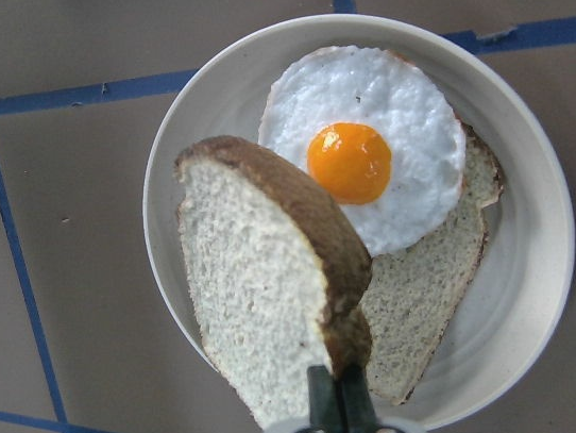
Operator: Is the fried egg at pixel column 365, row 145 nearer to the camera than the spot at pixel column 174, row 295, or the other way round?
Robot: the fried egg at pixel column 365, row 145
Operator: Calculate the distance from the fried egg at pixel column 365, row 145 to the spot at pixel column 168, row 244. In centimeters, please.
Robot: around 12.1 centimeters
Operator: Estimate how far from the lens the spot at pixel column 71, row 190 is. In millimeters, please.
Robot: around 306 millimeters
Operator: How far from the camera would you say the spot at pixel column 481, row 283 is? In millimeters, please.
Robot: around 221 millimeters
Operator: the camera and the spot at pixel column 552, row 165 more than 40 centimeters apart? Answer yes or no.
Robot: no
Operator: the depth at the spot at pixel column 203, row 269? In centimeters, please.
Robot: around 18.9 centimeters
